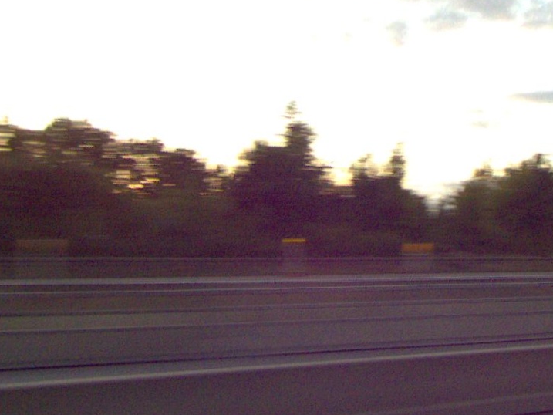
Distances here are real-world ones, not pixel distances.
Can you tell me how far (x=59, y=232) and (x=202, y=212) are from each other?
679 cm

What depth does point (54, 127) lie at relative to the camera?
186 feet

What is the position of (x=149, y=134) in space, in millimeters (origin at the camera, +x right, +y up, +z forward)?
(-9590, 5303, 59394)

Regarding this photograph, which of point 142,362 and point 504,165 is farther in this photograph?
point 504,165

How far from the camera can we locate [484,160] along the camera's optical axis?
5670 centimetres

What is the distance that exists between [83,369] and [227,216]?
92.0ft

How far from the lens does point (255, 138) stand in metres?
39.6

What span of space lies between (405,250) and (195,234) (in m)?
12.0

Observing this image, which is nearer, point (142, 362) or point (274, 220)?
point (142, 362)

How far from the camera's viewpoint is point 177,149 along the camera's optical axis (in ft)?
199

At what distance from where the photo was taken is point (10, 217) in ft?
104

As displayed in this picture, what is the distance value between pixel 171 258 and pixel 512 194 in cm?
2543

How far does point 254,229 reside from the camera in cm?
3686

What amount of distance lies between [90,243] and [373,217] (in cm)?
1627

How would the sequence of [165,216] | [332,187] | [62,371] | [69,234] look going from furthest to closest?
1. [332,187]
2. [165,216]
3. [69,234]
4. [62,371]

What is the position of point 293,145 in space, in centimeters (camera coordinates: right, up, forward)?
(93, 308, 3944)

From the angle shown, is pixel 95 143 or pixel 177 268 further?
pixel 95 143

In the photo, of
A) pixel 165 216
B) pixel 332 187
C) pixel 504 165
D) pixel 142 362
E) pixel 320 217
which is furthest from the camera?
pixel 504 165

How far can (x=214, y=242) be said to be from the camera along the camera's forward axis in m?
34.6

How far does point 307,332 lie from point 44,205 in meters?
24.7

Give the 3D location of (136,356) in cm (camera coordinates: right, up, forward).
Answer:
(-163, -169, 910)

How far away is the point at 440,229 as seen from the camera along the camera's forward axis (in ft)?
143

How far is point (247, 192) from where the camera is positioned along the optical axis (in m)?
38.8
